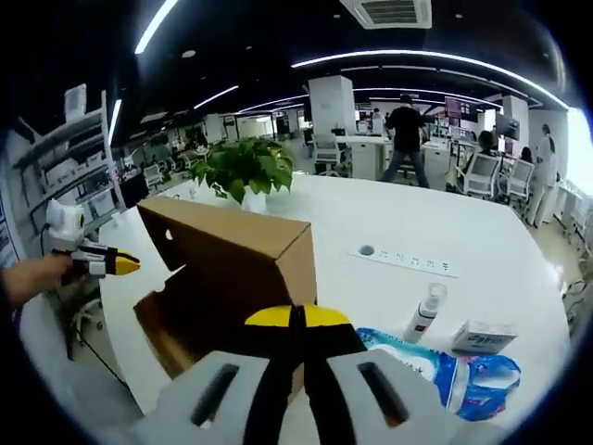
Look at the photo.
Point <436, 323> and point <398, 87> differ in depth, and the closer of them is point <436, 323>.
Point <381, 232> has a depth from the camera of 53 centimetres.
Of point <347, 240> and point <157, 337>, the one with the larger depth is point <347, 240>.
